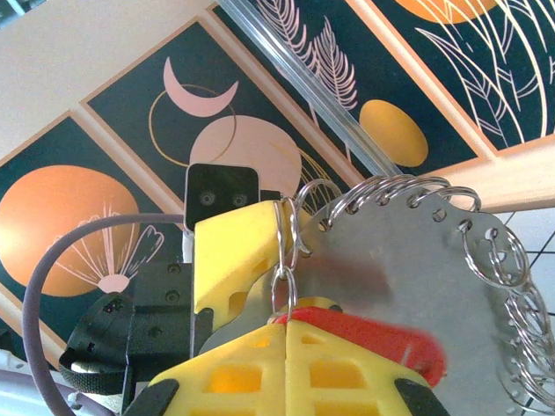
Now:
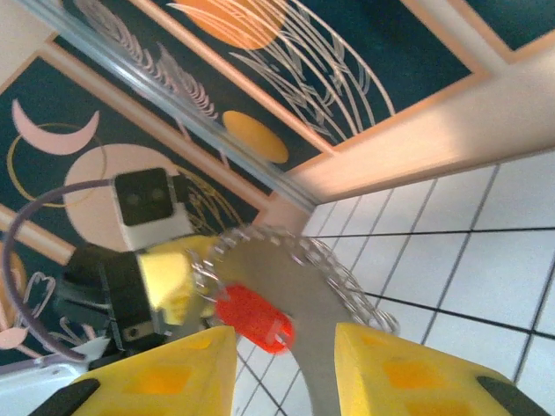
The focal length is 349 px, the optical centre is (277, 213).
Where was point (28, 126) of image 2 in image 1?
[173, 83]
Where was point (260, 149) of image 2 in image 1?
[391, 149]
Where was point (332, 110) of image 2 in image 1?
[524, 103]
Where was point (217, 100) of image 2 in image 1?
[364, 87]
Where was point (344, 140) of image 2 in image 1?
[520, 142]
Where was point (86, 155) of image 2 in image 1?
[219, 121]
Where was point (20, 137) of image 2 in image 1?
[164, 93]
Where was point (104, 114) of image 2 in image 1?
[242, 85]
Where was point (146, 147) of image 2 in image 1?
[275, 125]
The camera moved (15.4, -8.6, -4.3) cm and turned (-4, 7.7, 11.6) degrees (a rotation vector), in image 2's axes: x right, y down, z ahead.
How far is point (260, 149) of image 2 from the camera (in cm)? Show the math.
In image 1: (391, 149)
Lens distortion: small
Without the rotation = (391, 149) rotated by (4, -7.7, -11.6) degrees = (326, 109)
Shift in x = 326 - 260 = 66 px
Pixels from centre = 326 - 277 = 49 px
Depth = (focal length * move right - pixels from centre * move ahead) / shift = (349 * 15.4 - 49 * (-4.3)) / 66 = (5374.6 - (-210.7)) / 66 = 5585.3 / 66 = 84.6 cm
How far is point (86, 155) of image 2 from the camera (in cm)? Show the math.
In image 1: (219, 121)
Lens distortion: small
Without the rotation = (219, 121) rotated by (4, -7.7, -11.6) degrees = (147, 110)
Shift in x = 147 - 86 = 61 px
Pixels from centre = 147 - 277 = -130 px
Depth = (focal length * move right - pixels from centre * move ahead) / shift = (349 * 15.4 - (-130) * (-4.3)) / 61 = (5374.6 - 559) / 61 = 4815.6 / 61 = 78.9 cm
